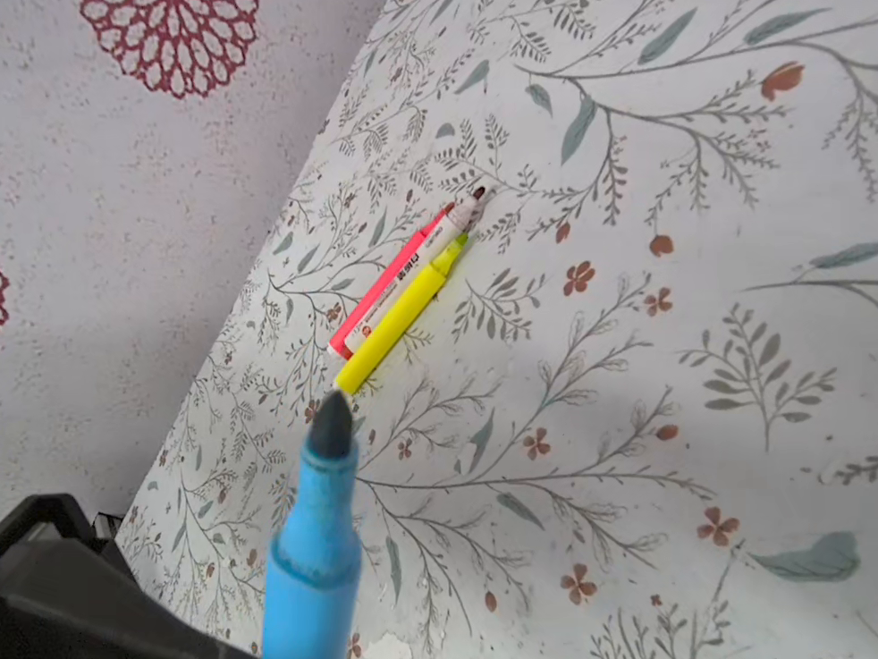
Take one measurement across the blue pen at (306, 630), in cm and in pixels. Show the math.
Physical span ≈ 1.3 cm
Edge pixels: (264, 626), (349, 635)
Span in the image = √((349 − 264)² + (635 − 626)²) = 85 px
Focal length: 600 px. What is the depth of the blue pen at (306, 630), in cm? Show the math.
Depth = focal length × physical span ÷ span in the image = 600 × 1.3 ÷ 85 = 9.2 cm
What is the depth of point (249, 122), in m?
0.642
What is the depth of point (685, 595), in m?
0.206
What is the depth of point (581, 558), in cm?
23.9
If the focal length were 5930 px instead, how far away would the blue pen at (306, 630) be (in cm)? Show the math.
Depth = focal length × physical span ÷ span in the image = 5930 × 1.3 ÷ 85 = 90.7 cm
